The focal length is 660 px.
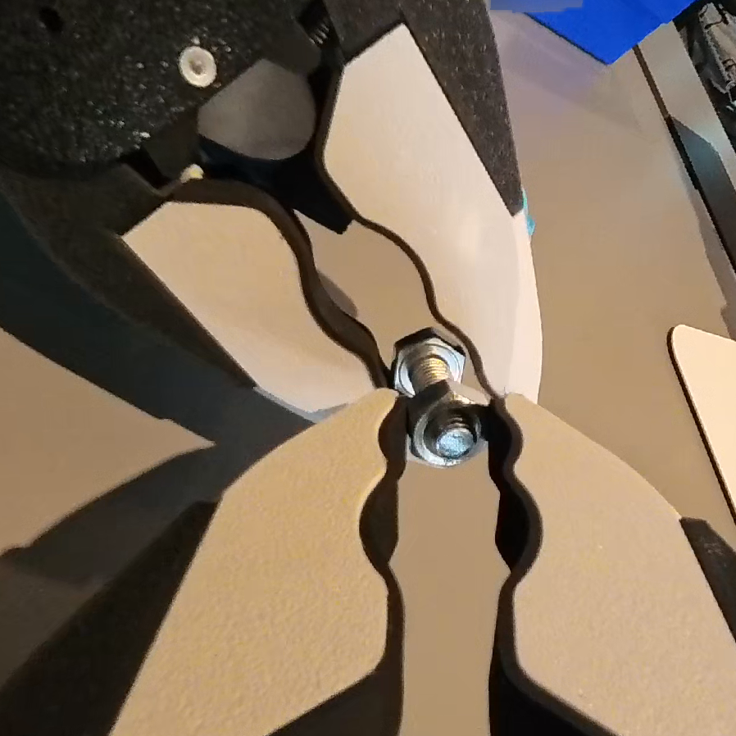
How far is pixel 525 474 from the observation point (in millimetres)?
100

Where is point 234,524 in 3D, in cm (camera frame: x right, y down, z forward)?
(-1.8, 2.3, 9.2)

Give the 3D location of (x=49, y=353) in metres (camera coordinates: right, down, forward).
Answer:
(-0.076, -0.001, 0.173)

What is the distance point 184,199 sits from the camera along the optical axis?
13.7cm

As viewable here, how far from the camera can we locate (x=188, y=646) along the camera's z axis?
73 mm

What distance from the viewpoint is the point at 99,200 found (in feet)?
0.45

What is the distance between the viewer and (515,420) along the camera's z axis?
114 millimetres

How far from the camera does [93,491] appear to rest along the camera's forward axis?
0.16m

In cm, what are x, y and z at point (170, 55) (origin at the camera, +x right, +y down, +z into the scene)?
(-3.2, -5.0, 12.2)

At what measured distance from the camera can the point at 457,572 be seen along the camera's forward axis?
210 mm

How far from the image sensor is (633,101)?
56.3cm

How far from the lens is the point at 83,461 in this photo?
0.16 meters
